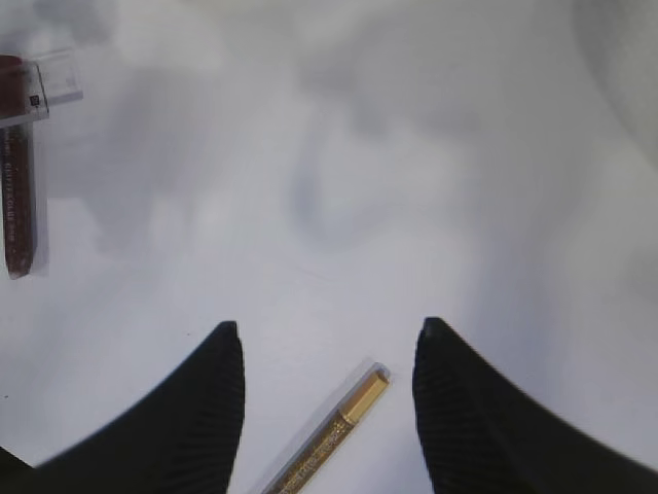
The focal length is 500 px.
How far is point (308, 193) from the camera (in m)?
0.298
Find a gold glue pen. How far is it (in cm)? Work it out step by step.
Position in the image: (335, 436)
Edge pixels: (321, 427), (340, 444)
Size in pixels = sqrt((340 - 321)^2 + (444 - 427)^2) = 25 px
Actual size ≈ 1.5 cm
Depth = focal length * actual size / size in pixels = 500 * 1.5 / 25 = 30.0 cm
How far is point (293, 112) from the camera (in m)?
0.294
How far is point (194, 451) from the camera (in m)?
0.081
